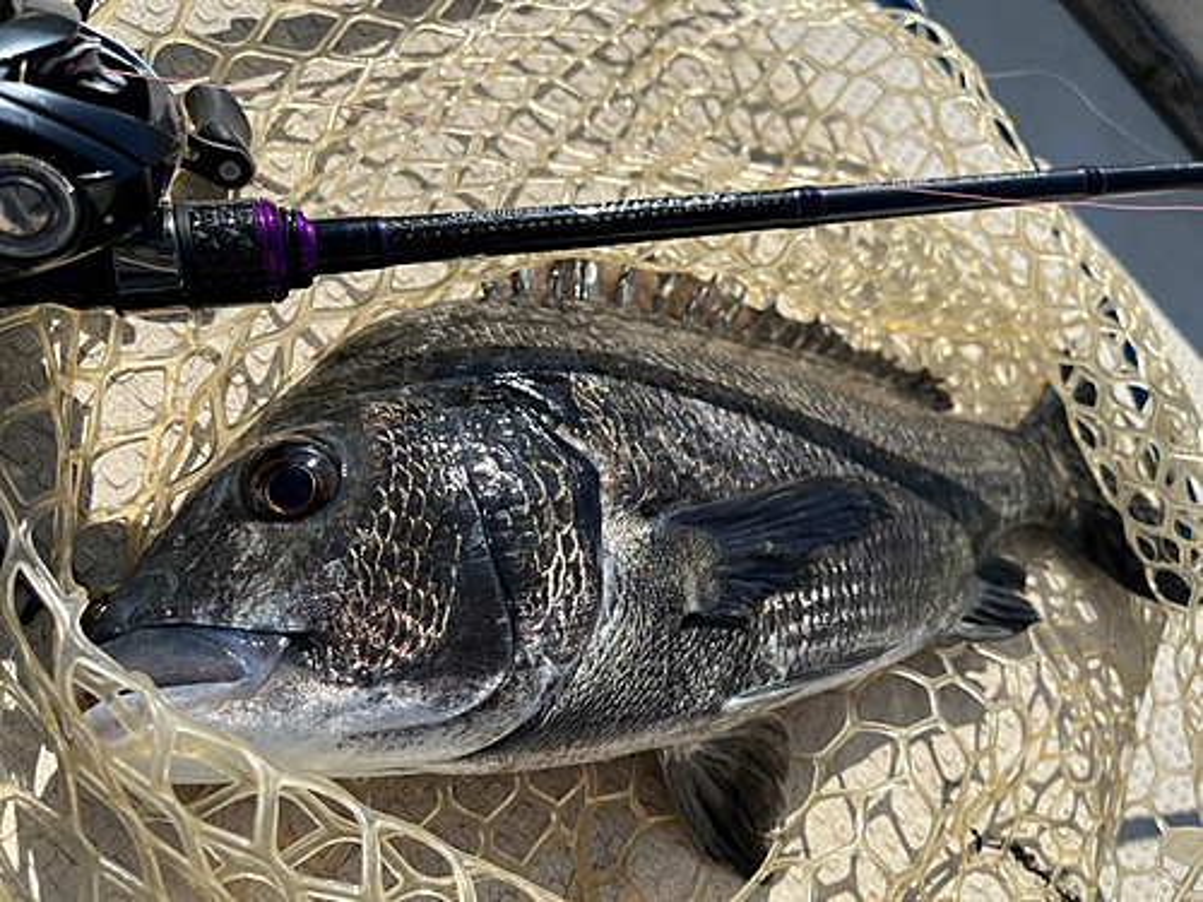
the fish depth estimate (meters):
0.441
depth reading for point (460, 619) (meters):
0.420
estimated 3D distance, the fish at (593, 542) to point (460, 619) (meters):
0.047
depth at point (152, 513) (meters):
0.476
point (684, 588) distance from viewpoint (meters):
0.459
